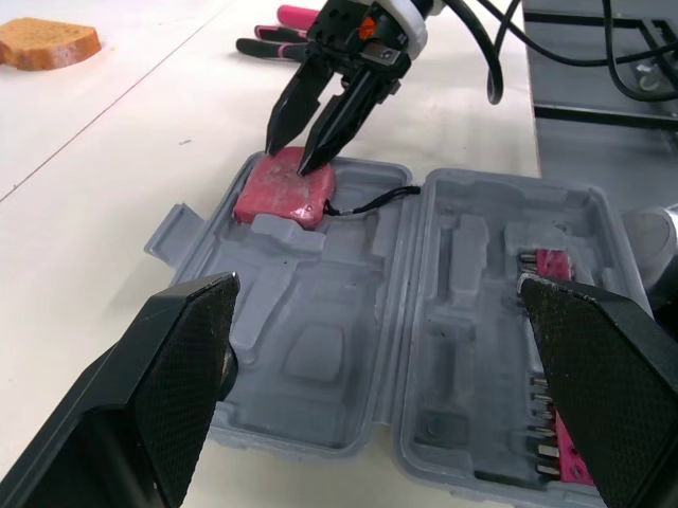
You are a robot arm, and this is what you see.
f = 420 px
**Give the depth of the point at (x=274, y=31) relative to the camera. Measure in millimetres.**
472 millimetres from the camera.

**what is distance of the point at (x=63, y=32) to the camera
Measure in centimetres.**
I'd estimate 46.5 centimetres.

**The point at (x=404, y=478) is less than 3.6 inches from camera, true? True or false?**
false

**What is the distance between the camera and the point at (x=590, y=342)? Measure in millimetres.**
76 millimetres, roughly.

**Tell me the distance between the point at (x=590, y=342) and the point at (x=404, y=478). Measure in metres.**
Best guess: 0.130 metres.

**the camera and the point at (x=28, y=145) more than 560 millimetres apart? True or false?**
false

